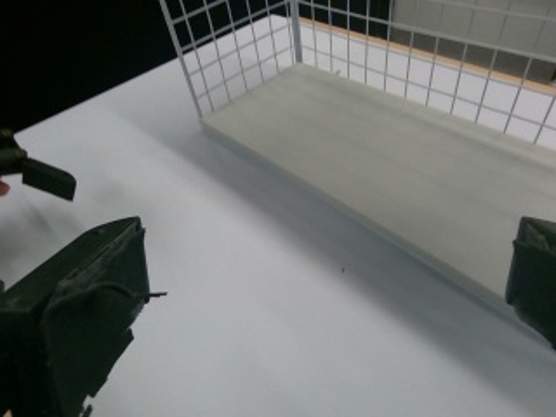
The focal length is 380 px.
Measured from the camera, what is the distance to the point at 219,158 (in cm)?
38.0

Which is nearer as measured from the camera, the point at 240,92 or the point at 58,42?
the point at 240,92

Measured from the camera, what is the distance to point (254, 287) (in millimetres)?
274

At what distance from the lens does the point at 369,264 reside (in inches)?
10.63

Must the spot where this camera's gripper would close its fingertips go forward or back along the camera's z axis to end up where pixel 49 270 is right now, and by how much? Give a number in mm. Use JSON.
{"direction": "back", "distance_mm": 45}

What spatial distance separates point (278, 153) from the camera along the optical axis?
347 millimetres

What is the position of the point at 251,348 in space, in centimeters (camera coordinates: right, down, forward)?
(-1.7, 9.0, 24.4)

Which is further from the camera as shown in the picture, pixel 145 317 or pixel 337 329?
pixel 145 317

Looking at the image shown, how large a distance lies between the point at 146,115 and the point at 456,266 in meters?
0.380

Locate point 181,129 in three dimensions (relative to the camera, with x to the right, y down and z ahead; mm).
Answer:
(-107, -88, 426)

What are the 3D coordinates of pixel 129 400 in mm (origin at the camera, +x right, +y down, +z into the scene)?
(-91, 118, 234)

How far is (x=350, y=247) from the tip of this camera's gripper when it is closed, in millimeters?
178

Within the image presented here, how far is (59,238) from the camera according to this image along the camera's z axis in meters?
0.336

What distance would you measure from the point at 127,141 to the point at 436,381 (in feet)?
1.236

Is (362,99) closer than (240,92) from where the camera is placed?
Yes

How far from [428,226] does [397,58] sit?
0.925 feet

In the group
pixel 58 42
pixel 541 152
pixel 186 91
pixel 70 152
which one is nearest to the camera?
pixel 541 152

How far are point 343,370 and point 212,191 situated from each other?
0.195 meters

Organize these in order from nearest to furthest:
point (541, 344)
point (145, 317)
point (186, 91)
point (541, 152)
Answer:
point (541, 344) → point (145, 317) → point (541, 152) → point (186, 91)

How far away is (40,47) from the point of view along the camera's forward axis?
748 millimetres

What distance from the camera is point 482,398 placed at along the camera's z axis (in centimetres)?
20.2

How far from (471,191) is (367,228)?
8.4 cm

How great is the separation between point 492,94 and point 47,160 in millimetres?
481

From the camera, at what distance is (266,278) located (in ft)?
0.909

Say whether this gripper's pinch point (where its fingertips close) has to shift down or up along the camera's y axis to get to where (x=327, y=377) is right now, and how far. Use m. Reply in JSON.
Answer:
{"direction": "down", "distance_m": 0.095}

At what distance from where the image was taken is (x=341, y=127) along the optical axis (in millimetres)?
361

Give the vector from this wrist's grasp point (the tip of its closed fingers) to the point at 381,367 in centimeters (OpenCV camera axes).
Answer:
(4.8, 8.8, 11.0)
